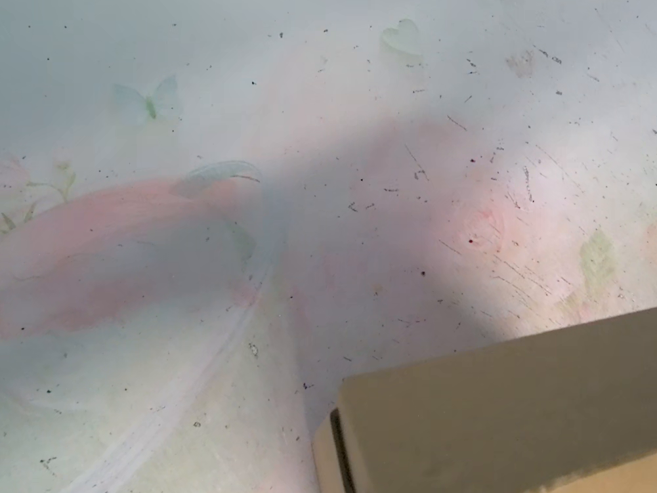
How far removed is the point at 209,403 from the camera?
255 millimetres

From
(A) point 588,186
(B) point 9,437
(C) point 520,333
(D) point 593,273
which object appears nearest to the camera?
(B) point 9,437

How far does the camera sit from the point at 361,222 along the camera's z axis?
0.30 m

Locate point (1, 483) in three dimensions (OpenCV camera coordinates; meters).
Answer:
(-0.162, 0.111, 0.235)

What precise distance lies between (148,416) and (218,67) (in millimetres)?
221

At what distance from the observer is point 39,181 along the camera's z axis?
0.946 ft

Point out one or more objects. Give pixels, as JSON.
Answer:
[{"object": "box", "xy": [577, 430]}]

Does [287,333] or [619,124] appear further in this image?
[619,124]

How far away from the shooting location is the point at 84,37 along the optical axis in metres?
0.32

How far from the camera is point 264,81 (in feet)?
1.08

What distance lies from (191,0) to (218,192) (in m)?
0.15

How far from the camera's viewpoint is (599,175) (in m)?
0.34

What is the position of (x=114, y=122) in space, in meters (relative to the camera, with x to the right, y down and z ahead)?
(-0.137, -0.075, 0.306)

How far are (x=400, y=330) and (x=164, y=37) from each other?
254 mm

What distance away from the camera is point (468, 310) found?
28.7cm

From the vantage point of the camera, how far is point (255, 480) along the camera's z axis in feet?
0.80

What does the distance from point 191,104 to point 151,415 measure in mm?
189

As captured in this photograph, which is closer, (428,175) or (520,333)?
(520,333)
